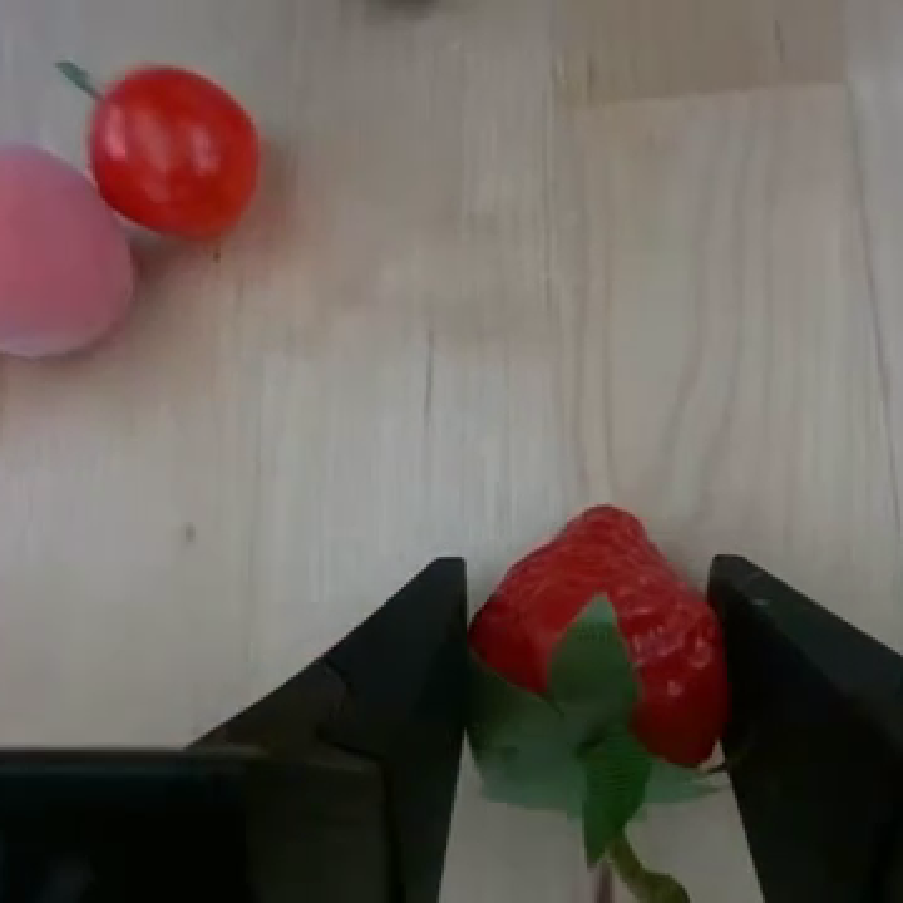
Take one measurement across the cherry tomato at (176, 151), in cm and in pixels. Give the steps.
Real size ≈ 2.4 cm
Opposite edges: (92, 147), (260, 155)
Apparent size = √((260 - 92)² + (155 - 147)²) = 168 px
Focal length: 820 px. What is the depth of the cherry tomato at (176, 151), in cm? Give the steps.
Depth = focal length · real size / apparent size = 820 · 2.4 / 168 = 11.7 cm
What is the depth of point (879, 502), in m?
0.113
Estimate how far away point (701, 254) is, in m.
0.125
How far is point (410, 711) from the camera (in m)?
0.069
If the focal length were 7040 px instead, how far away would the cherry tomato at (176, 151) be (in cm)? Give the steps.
Depth = focal length · real size / apparent size = 7040 · 2.4 / 168 = 100.6 cm
